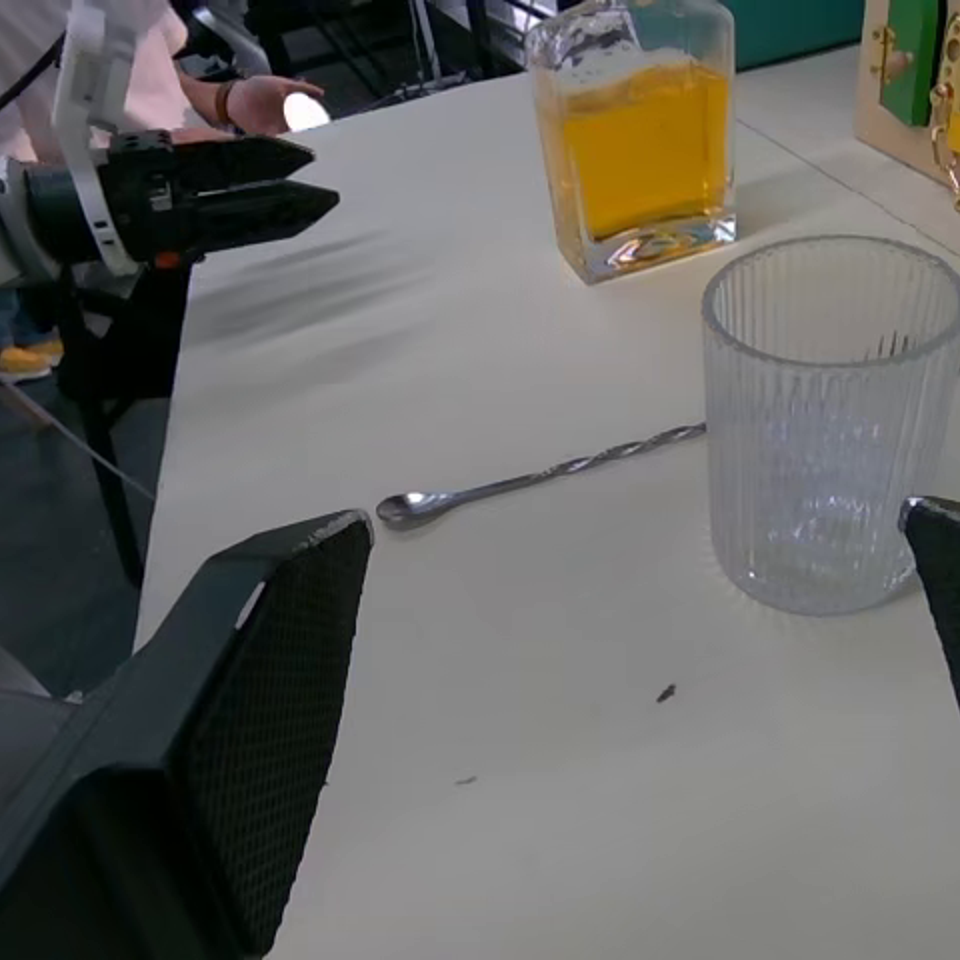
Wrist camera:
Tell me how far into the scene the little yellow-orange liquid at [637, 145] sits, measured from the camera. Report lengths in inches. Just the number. 14.9
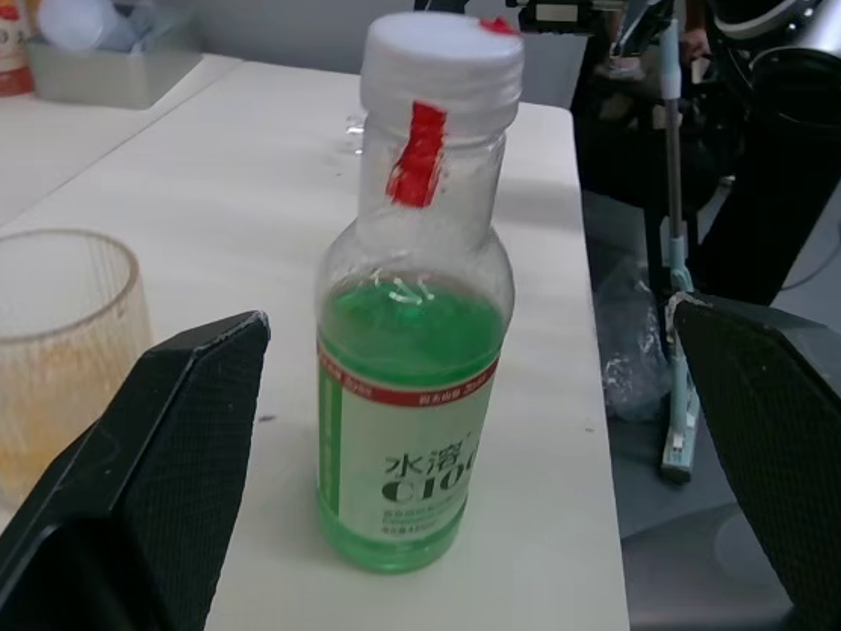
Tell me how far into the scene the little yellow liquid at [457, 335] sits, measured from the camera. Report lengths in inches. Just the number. 6.8
